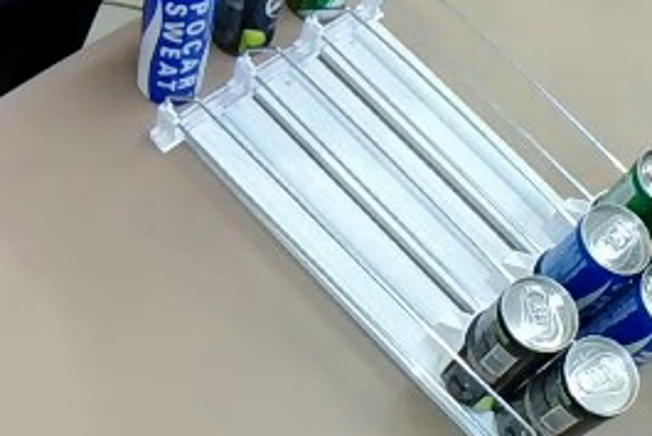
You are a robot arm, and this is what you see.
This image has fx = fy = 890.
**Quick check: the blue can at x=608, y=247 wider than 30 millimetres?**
Yes

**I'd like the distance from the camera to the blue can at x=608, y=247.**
From the lens, the blue can at x=608, y=247 is about 561 millimetres away.

